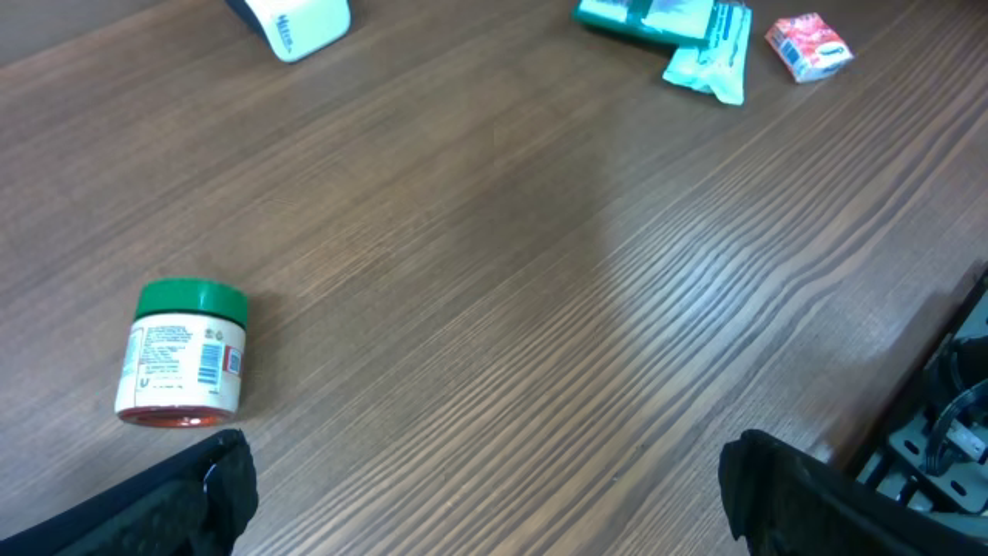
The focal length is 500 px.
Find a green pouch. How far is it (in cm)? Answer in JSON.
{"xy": [670, 22], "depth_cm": 50.1}
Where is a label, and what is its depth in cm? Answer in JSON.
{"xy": [182, 355], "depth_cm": 29.6}
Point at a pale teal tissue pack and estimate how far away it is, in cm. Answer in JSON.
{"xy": [704, 70], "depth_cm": 49.2}
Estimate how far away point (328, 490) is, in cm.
33.1
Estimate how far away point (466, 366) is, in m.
0.374
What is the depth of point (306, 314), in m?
0.381
